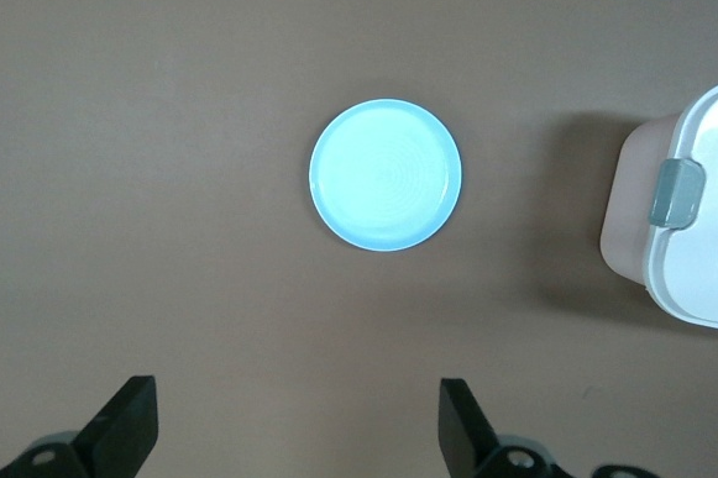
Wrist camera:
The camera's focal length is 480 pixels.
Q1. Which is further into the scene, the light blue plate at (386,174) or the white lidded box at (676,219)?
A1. The farther one is the light blue plate.

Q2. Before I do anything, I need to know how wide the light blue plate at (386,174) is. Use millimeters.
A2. Somewhere near 185 mm.

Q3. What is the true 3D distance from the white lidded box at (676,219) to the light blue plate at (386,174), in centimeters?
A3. Close to 30.3 cm.

